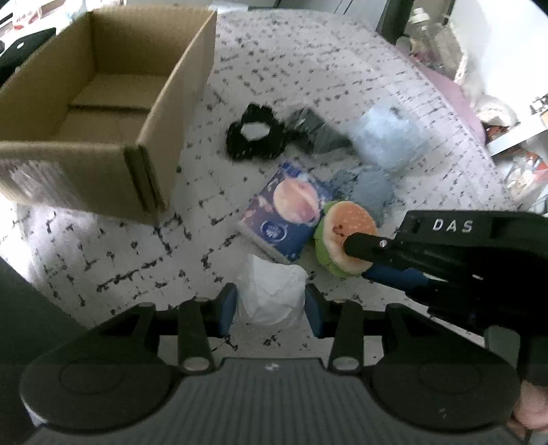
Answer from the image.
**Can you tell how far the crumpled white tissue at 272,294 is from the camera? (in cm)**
13.1 cm

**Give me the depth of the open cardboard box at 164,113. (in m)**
0.126 m

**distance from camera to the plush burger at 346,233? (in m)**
0.185 m

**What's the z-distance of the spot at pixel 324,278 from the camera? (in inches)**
8.1 in

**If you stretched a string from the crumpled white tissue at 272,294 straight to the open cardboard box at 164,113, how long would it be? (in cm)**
11.8 cm

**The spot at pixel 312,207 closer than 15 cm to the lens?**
no

